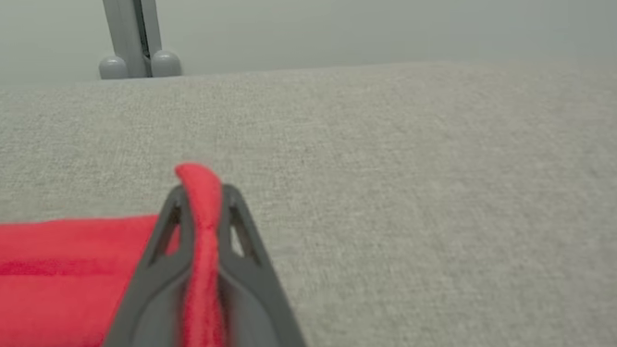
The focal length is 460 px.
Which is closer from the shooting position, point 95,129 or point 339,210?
point 339,210

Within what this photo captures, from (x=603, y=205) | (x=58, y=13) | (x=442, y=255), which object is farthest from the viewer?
(x=58, y=13)

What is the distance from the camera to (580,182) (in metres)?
0.235

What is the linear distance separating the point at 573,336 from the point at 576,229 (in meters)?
0.056

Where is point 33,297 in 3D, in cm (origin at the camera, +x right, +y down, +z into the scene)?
(-9.8, 4.5, 14.8)

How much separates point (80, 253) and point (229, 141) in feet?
0.333

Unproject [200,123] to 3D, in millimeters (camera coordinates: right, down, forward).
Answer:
(-62, -29, 254)

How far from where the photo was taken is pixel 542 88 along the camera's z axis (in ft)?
1.021

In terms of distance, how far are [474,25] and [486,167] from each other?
0.446 meters

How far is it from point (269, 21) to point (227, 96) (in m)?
0.333

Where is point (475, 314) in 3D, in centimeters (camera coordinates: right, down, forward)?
(5.6, 4.9, 17.2)

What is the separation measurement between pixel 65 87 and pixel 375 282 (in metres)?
0.251

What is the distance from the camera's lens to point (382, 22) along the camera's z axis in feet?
1.991

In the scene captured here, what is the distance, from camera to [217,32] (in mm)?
583

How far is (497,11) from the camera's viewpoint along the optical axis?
61.9 cm

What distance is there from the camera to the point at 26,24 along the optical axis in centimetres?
52.0

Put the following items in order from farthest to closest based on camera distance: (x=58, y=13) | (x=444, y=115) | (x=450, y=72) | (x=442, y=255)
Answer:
(x=58, y=13) → (x=450, y=72) → (x=444, y=115) → (x=442, y=255)

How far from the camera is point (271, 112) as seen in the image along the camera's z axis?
27.0cm

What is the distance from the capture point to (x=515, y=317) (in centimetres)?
17.3

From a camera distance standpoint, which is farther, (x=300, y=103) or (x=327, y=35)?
(x=327, y=35)

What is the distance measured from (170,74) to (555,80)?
1.432 feet

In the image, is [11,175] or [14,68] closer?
[11,175]

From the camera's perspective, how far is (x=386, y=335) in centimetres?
16.1
